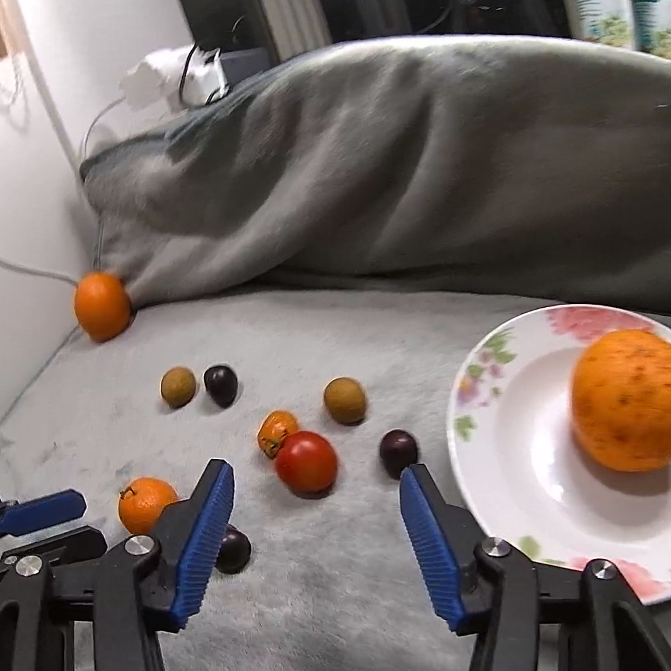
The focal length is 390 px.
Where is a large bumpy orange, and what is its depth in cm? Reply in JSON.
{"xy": [633, 385], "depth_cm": 12.2}
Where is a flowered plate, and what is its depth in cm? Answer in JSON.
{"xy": [595, 507], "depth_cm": 14.1}
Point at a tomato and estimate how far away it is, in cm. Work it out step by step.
Position in the image: (308, 459)
Endpoints: (275, 462), (337, 462)
Size in pixels = 337 - 275 = 62 px
True size ≈ 3.2 cm
Distance = focal length * true size / size in pixels = 390 * 3.2 / 62 = 20.1 cm
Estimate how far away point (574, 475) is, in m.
0.157
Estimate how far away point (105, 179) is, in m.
0.354
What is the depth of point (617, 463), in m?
0.129
